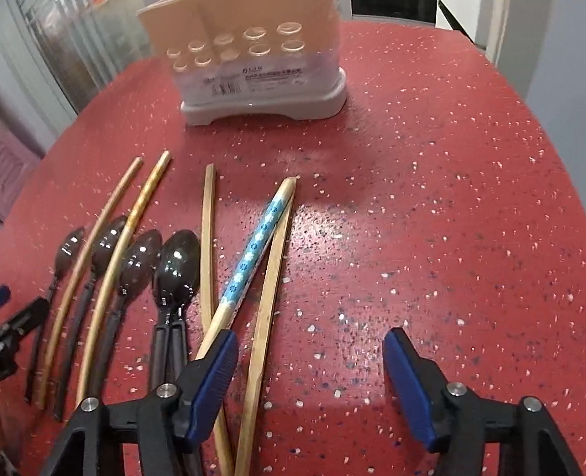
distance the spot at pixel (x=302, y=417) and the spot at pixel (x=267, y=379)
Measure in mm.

24

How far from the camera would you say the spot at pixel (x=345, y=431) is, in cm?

10.0

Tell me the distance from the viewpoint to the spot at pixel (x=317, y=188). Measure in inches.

7.0

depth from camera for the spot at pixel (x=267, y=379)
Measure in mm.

120

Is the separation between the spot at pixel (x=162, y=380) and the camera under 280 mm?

yes

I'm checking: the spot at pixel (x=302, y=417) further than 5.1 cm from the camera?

yes

